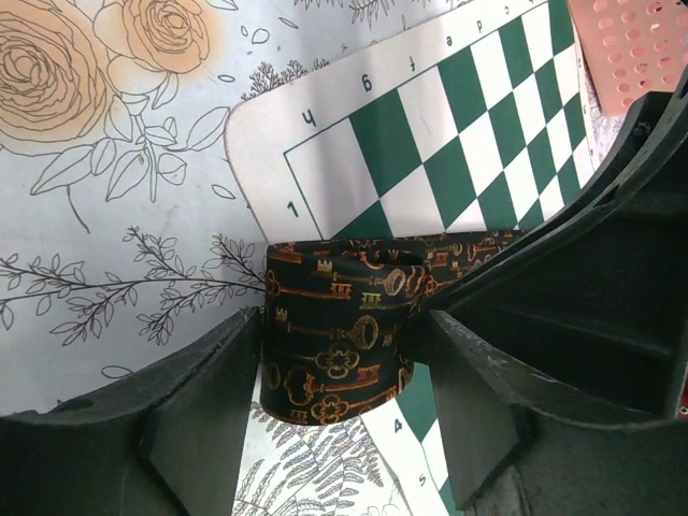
closest between the spot at (229, 157) and the spot at (524, 390) ... The spot at (524, 390)
depth margin the spot at (477, 70) over the spot at (271, 197) ... 10 centimeters
deeper object, the spot at (364, 165) vs the spot at (431, 302) ... The spot at (364, 165)
straight-line distance the spot at (540, 129) to the spot at (364, 165) ... 18 centimeters
camera-to-spot at (540, 129) distance ... 32 centimeters
